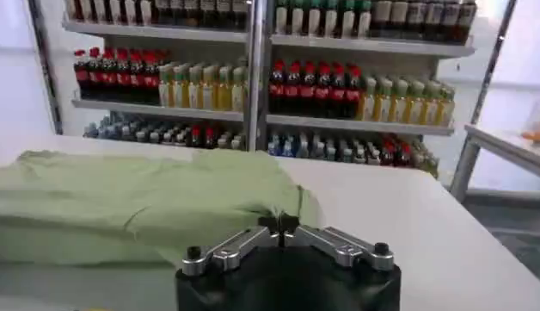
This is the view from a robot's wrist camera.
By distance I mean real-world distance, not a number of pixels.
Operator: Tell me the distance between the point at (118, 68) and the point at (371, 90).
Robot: Approximately 4.0 feet.
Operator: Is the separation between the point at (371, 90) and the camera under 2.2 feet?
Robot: no
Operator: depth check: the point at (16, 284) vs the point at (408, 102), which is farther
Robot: It's the point at (408, 102).
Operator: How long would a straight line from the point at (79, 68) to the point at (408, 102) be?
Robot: Around 5.2 feet.
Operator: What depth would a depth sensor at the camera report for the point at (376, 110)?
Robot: It's roughly 4.4 feet from the lens.
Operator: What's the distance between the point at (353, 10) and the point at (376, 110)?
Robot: Approximately 1.5 feet.
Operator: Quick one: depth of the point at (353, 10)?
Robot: I'd estimate 4.1 feet.
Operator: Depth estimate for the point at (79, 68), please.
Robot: 4.6 feet.
